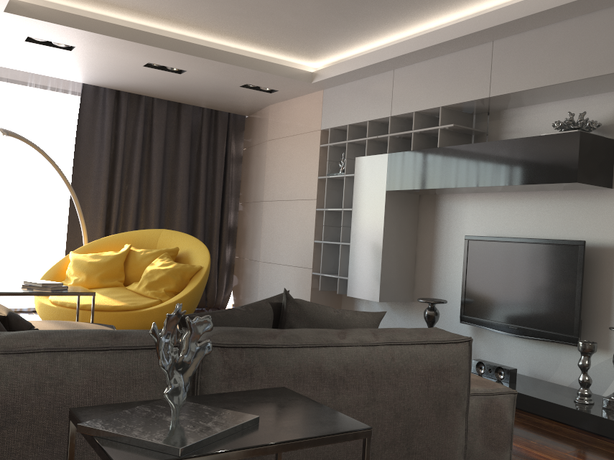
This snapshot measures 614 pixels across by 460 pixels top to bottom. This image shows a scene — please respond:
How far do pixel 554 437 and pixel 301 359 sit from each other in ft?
6.55

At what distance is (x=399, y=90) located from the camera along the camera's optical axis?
5.31 m

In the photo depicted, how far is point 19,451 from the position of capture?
1757 mm

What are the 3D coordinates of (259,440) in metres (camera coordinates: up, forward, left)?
(-0.47, 1.41, 0.10)

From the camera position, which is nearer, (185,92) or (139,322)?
(139,322)

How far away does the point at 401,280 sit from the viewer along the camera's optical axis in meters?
5.50

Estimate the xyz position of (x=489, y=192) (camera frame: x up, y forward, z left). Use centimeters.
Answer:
(30, 486, -143)

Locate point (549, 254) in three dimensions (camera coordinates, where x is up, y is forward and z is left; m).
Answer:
(-0.17, 4.16, -1.65)

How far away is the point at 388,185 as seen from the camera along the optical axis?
211 inches

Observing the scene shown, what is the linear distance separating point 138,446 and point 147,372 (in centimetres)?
57

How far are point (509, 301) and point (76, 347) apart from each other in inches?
131

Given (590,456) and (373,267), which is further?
(373,267)

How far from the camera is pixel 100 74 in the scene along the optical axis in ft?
21.5

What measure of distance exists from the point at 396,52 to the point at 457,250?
5.52ft

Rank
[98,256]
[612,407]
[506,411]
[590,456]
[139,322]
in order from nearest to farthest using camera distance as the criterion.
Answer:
[506,411] → [590,456] → [612,407] → [139,322] → [98,256]

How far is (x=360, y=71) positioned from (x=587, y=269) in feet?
8.66

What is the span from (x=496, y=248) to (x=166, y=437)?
12.0 ft

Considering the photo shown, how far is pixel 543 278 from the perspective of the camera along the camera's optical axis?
4197 millimetres

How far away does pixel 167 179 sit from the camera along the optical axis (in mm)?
7872

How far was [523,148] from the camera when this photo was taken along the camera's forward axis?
4.11 meters

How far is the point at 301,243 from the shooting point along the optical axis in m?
6.56

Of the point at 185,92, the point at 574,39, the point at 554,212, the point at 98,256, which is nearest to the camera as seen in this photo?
the point at 574,39

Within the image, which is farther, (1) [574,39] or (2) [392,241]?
(2) [392,241]
